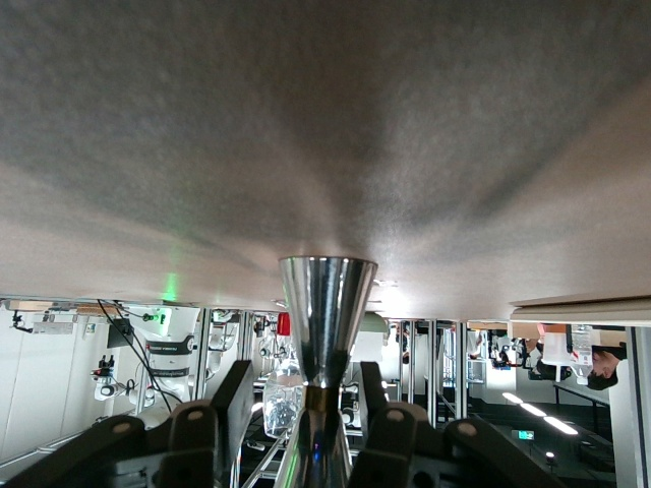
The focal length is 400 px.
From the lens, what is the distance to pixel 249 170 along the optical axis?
0.208ft

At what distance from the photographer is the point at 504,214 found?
81 millimetres

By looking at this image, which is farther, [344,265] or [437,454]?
[344,265]

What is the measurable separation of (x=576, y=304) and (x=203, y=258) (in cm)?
29.0

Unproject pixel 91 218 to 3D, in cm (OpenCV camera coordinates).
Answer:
(-6.0, -0.8, 9.8)

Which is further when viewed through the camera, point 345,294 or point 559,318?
point 559,318

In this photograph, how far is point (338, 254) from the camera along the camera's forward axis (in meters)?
0.135

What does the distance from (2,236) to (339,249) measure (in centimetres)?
10.8

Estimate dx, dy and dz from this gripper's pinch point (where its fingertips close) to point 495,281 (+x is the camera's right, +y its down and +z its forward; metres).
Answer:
(0.093, -0.046, 0.030)

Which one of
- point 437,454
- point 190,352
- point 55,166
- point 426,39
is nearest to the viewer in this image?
point 426,39

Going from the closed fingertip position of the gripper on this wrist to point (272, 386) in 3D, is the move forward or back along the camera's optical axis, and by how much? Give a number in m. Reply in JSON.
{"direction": "forward", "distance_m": 0.416}

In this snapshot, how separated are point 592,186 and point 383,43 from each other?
49 millimetres

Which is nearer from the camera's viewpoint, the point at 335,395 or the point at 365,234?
the point at 365,234

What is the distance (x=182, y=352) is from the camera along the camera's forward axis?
1.137m

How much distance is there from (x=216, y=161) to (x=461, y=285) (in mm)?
190

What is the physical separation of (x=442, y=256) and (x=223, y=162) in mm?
93

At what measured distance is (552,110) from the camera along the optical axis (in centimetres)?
4.3

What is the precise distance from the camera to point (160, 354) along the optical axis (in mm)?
1114

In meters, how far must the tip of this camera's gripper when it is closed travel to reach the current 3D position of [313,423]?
0.024

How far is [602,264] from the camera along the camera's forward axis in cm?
13.3

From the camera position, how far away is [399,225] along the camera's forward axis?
0.094 meters

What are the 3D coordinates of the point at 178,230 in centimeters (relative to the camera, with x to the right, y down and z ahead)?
(-4.1, -0.5, 10.8)

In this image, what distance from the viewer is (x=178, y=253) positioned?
0.488 ft

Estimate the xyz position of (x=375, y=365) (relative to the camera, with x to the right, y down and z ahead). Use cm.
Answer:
(1.8, 4.6, 15.3)

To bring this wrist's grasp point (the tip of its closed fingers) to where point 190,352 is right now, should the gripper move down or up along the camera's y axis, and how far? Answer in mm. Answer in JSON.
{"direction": "down", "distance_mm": 246}

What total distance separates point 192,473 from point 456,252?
0.094 m

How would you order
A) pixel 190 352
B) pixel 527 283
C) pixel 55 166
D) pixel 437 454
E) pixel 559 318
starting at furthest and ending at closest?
pixel 190 352
pixel 559 318
pixel 527 283
pixel 437 454
pixel 55 166
